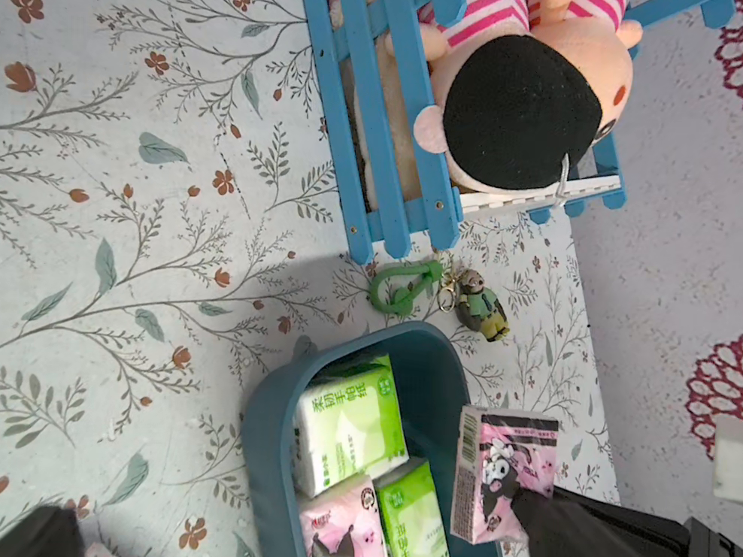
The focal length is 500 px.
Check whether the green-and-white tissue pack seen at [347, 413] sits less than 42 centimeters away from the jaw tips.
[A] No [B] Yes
[B] Yes
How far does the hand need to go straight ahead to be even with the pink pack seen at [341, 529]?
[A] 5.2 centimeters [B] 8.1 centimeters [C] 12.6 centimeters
[C] 12.6 centimeters
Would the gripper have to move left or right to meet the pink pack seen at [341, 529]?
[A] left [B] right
[B] right
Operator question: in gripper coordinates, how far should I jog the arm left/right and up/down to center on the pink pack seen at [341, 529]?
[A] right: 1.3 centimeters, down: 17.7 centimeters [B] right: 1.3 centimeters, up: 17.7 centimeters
[A] right: 1.3 centimeters, down: 17.7 centimeters
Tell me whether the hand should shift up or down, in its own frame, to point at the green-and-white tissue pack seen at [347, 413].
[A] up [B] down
[B] down
